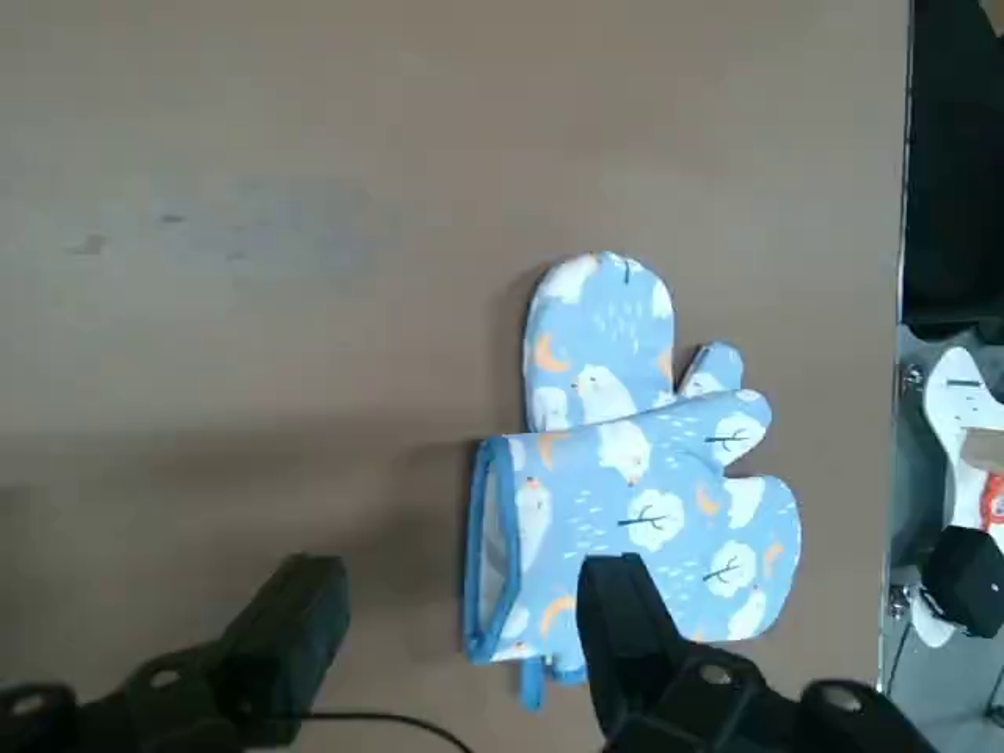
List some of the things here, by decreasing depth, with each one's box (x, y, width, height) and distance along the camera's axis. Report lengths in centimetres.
1. white plastic part: [911, 347, 93, 301], 166.2 cm
2. black plastic box: [922, 526, 82, 112], 156.4 cm
3. black chair: [902, 0, 102, 344], 104.9 cm
4. blue oven mitt: [464, 391, 336, 317], 39.6 cm

